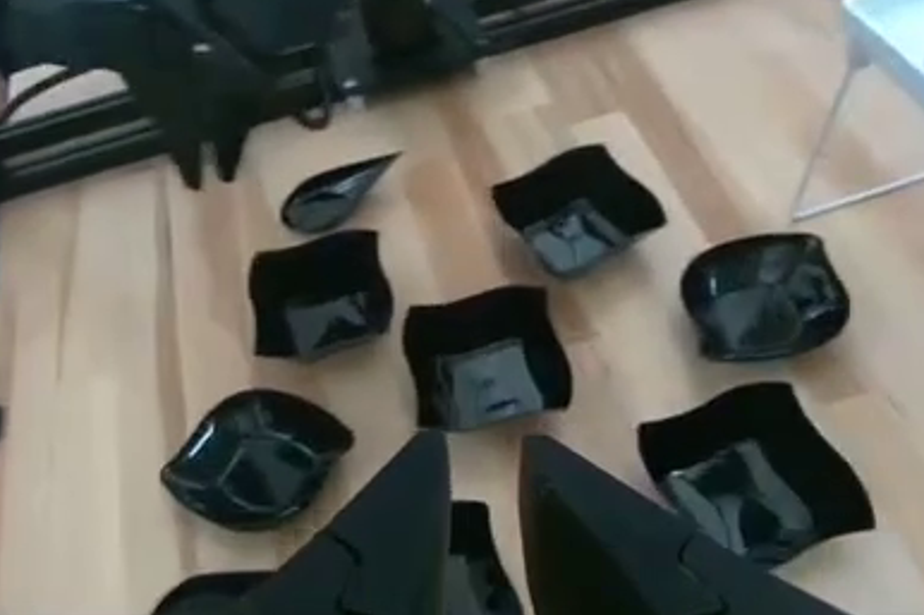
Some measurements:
Q: The black teardrop plate at <247, 472>: nearer than 200 millimetres to the end effector's fingertips?
A: no
